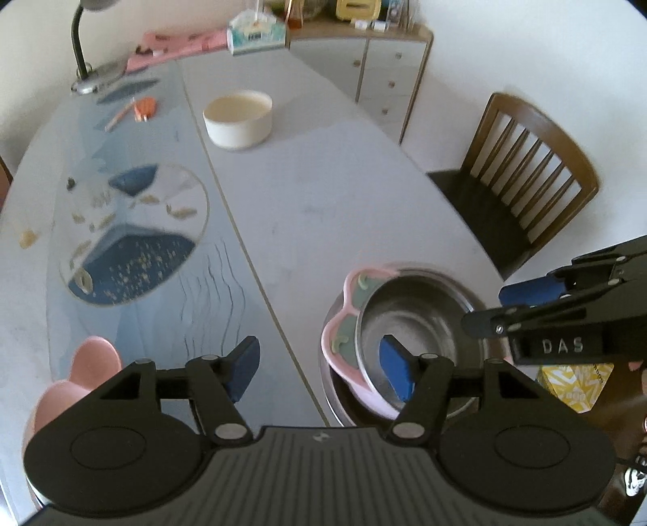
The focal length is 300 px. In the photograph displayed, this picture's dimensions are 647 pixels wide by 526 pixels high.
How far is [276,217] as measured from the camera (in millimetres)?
373

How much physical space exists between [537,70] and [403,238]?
0.821 metres

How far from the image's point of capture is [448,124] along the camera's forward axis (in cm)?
104.2

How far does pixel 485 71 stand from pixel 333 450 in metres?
1.160

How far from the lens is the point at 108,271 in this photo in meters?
0.312

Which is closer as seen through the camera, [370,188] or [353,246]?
[353,246]

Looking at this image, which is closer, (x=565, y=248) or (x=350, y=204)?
(x=350, y=204)

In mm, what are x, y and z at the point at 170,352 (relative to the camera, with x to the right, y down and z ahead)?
(-153, 85, 274)

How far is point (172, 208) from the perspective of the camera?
0.369 m

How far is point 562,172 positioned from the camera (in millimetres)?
665

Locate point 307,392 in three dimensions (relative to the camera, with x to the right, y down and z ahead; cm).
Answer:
(-1.2, 11.6, 26.8)

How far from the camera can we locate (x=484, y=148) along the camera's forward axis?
2.883 ft

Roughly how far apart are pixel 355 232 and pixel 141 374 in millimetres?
316

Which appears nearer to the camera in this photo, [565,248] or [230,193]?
[230,193]

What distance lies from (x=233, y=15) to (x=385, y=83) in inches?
25.62

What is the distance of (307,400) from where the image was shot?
0.265m

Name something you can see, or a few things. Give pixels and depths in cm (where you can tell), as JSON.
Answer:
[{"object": "cream bowl", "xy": [238, 117]}, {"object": "pink dish", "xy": [86, 364], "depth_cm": 20.8}]

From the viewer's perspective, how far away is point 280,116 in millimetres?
495
